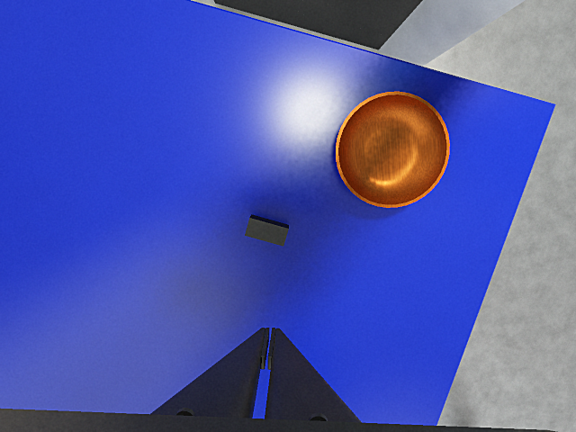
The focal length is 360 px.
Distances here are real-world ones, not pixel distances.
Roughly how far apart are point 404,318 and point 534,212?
1.223 meters

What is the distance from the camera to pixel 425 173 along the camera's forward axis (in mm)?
377

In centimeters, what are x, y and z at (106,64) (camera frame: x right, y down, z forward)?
(-18.5, -15.5, 36.9)

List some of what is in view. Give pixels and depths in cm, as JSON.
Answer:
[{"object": "block", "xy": [266, 229], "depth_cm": 37.6}, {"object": "bowl", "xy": [392, 149], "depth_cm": 38.1}]

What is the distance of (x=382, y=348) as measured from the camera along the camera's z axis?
42.3cm

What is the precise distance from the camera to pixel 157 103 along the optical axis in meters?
0.375

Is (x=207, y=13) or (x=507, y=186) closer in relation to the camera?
(x=207, y=13)

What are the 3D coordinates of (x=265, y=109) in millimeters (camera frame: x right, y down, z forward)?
(-24, -111, 377)

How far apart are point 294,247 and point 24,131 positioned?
310 millimetres

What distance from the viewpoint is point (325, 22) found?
3.702 ft

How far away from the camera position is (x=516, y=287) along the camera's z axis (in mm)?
1395

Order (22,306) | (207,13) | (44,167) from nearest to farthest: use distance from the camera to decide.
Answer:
(207,13)
(44,167)
(22,306)

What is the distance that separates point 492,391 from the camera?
4.818 feet

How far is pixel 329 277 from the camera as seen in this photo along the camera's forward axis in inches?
16.07

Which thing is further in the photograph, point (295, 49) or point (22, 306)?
point (22, 306)

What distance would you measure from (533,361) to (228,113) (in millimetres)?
1646

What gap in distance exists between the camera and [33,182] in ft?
1.273

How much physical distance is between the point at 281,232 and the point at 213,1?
1148mm
